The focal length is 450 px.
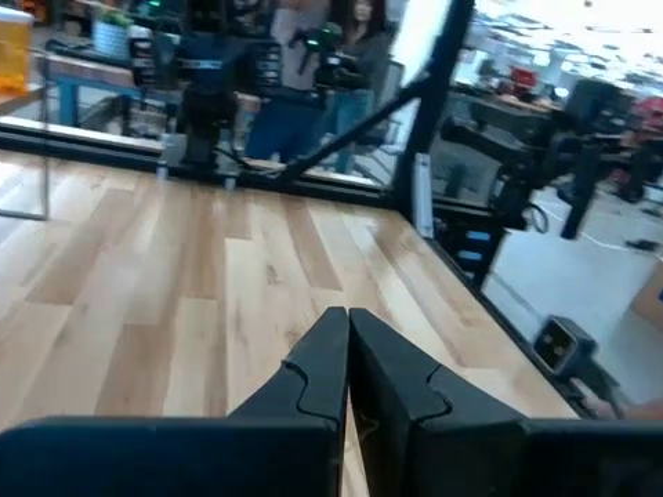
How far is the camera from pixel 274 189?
0.77m

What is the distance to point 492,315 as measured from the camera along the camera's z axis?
1.815ft

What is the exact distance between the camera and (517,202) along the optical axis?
89.2 centimetres

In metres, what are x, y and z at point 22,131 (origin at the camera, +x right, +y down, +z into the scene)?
(-0.492, -0.186, 0.688)

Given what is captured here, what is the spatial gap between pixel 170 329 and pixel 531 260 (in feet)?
11.38

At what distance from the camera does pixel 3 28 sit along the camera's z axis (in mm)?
370

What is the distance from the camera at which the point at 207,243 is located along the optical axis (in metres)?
0.54

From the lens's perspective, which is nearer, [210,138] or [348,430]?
[348,430]

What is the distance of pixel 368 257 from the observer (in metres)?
0.62

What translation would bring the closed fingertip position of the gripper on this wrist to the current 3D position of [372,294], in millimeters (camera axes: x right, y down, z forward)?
(41, 34, 417)

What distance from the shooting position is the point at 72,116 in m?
1.59

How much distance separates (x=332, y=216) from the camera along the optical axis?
2.395ft

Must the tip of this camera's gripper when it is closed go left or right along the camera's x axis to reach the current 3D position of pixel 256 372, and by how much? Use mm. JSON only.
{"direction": "left", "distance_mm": 68}

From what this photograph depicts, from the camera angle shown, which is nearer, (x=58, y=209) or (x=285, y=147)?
(x=58, y=209)

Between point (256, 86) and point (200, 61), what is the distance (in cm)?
7.4

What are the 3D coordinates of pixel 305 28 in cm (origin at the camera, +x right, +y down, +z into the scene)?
(-3.3, -27.5, 55.7)

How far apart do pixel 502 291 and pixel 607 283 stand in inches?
46.11

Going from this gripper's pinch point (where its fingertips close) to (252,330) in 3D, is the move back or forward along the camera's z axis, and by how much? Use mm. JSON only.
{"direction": "forward", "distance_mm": 301}

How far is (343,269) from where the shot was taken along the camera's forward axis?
0.57m

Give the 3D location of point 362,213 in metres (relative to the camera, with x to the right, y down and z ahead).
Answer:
(0.053, -0.061, 0.781)

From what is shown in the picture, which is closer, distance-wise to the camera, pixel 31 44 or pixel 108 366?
pixel 108 366

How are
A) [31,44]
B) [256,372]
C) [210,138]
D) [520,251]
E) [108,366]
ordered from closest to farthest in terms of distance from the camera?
[108,366] < [256,372] < [31,44] < [210,138] < [520,251]

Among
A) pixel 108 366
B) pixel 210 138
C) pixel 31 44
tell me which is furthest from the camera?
pixel 210 138

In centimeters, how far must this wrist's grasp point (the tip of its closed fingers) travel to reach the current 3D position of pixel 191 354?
28.7

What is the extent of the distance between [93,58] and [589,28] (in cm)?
372.3

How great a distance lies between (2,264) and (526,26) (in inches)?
165.19

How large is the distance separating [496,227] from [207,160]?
1.851ft
